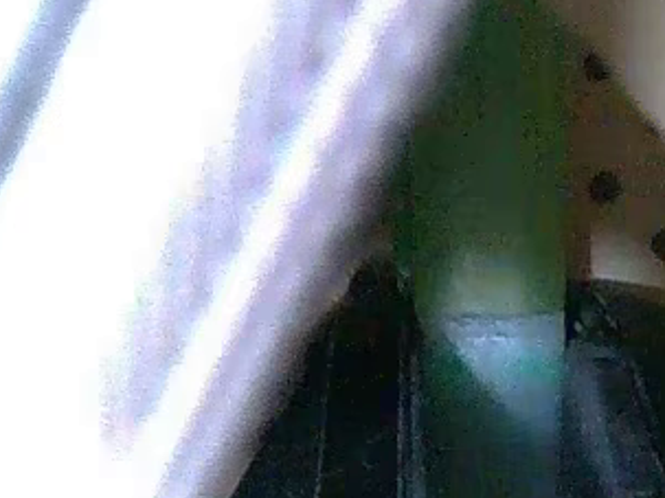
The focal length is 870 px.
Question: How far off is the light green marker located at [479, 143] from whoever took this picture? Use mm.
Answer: 77 mm.

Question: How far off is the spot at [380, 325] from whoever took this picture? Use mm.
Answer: 82 mm.

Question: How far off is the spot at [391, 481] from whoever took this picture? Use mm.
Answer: 66 mm.

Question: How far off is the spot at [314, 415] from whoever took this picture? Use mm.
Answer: 74 mm.

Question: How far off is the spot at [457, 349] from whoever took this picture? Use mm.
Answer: 83 mm.

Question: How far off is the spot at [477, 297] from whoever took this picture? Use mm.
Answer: 81 mm.

